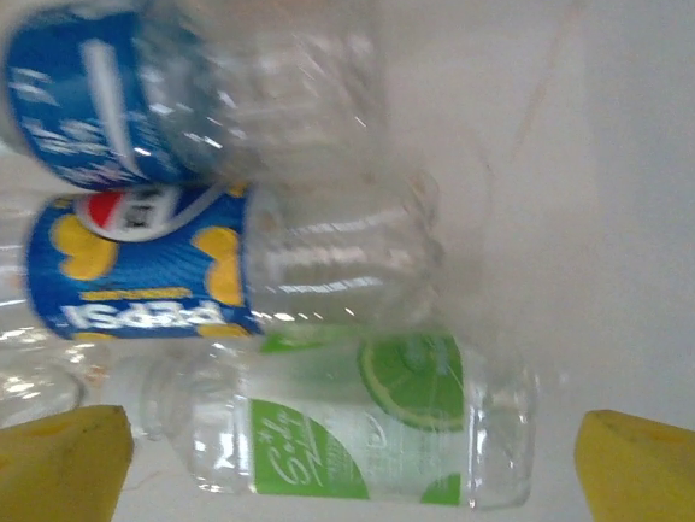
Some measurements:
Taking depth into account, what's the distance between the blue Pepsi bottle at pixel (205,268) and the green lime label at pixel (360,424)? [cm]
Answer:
Straight line: 7.2 cm.
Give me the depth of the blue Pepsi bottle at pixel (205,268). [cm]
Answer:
Depth: 14.9 cm.
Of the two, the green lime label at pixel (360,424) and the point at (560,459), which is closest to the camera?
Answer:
Going with the green lime label at pixel (360,424).
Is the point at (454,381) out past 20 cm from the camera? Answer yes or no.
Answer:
no
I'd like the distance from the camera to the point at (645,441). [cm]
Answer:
The depth is 7.6 cm.
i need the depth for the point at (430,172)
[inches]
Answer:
I'd estimate 7.6 in.
